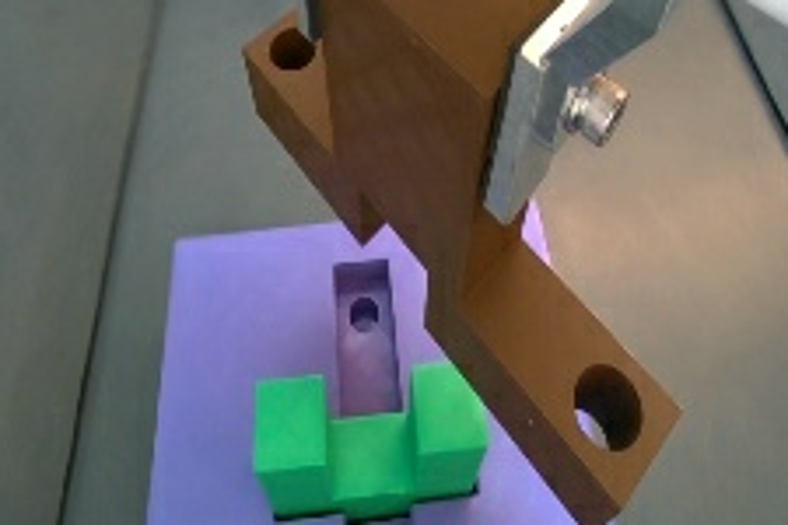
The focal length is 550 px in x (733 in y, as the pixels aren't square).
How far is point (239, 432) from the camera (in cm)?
29.0
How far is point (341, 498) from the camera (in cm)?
26.4
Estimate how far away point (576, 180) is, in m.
0.428
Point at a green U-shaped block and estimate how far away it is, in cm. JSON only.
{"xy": [309, 463], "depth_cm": 22.9}
